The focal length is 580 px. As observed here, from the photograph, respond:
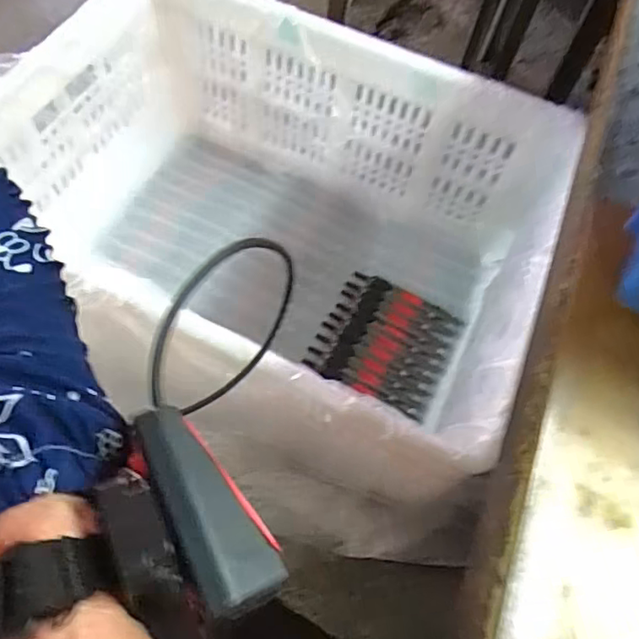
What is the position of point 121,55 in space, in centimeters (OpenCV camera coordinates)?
(-20.2, -26.9, 56.6)

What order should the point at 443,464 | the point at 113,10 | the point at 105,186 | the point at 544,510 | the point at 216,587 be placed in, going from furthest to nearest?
1. the point at 105,186
2. the point at 113,10
3. the point at 443,464
4. the point at 544,510
5. the point at 216,587

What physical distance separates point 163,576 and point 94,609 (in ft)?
0.07

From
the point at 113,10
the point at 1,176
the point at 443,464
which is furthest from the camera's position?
the point at 113,10

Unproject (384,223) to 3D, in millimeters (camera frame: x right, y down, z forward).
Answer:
(74, -115, 685)

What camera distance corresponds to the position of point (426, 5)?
55.97 inches

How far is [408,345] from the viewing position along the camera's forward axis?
1.993ft

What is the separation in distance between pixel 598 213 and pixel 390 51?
0.30m

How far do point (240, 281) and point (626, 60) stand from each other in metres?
0.41

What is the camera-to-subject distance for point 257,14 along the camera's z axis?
0.53 meters

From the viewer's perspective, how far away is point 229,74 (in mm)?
632

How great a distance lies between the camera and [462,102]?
0.54 metres

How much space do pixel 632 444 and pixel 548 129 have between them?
0.36m

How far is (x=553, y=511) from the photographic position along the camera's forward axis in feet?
0.76

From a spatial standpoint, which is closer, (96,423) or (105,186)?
(96,423)

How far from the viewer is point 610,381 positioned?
262 mm

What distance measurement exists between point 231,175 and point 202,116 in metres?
0.09

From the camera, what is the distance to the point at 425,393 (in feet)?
1.93

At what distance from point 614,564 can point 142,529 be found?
0.17 m

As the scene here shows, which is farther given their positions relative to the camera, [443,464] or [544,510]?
[443,464]

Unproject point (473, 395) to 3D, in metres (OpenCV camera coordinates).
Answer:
(0.104, 0.051, 0.406)

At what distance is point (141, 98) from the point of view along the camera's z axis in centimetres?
62.2

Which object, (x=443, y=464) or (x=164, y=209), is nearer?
(x=443, y=464)
